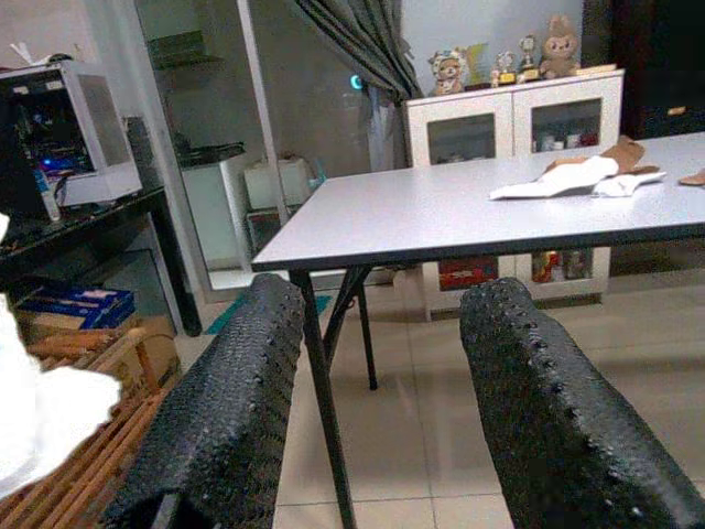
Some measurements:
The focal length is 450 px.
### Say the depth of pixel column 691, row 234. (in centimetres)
It's roughly 57.7 centimetres from the lens.

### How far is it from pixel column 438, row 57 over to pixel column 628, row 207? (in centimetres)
Approximately 121.5 centimetres.

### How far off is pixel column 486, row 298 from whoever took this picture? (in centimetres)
9.7 centimetres, roughly.

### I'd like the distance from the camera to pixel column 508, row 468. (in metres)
0.076 metres, roughly.

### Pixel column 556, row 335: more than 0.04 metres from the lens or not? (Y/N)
Y

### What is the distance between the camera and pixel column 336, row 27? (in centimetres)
Pixel column 336, row 27 sits about 170.4 centimetres away.

